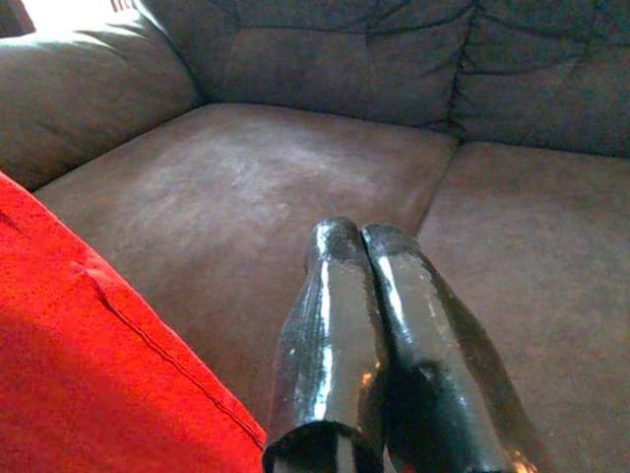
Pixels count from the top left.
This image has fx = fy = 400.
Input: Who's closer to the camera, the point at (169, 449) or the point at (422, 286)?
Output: the point at (422, 286)
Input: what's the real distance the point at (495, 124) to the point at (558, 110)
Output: 3.0 in
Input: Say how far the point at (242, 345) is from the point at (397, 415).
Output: 11.1 in
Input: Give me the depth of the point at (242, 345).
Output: 12.7 in
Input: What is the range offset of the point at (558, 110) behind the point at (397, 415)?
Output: 17.7 in
